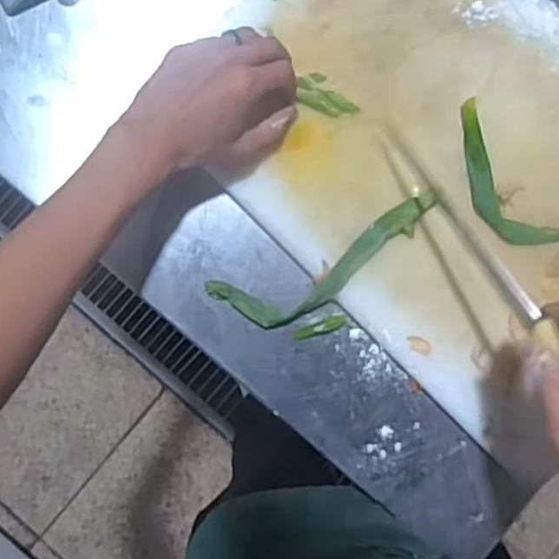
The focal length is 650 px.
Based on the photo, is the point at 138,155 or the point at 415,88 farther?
the point at 415,88

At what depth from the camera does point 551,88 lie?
53.0cm

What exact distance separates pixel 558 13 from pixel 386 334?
0.298 meters

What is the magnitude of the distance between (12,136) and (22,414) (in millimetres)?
987

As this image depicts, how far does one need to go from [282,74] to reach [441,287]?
0.696 feet

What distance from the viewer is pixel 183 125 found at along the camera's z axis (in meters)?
0.438

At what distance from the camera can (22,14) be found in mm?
514

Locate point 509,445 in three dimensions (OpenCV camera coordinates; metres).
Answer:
(0.180, 0.127, 0.555)

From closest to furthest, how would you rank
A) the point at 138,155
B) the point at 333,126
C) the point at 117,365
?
the point at 138,155
the point at 333,126
the point at 117,365

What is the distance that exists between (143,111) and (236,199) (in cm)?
12.0

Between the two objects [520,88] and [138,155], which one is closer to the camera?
[138,155]

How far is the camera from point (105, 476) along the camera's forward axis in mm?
1397

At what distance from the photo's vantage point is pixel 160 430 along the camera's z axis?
1389mm

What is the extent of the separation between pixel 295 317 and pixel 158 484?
0.981m

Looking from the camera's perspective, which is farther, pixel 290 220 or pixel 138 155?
pixel 290 220

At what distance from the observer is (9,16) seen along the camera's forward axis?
51.3 cm

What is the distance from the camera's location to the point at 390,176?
1.731 ft

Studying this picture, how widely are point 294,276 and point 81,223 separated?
20.0 centimetres

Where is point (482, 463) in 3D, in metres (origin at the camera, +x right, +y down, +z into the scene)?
(0.160, 0.142, 0.561)

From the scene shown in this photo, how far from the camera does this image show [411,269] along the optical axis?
53.6 cm

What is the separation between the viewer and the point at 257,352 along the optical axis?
548 millimetres

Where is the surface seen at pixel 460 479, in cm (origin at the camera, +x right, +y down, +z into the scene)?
(14.4, 15.5, 56.3)

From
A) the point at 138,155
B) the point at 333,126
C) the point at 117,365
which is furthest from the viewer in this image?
the point at 117,365
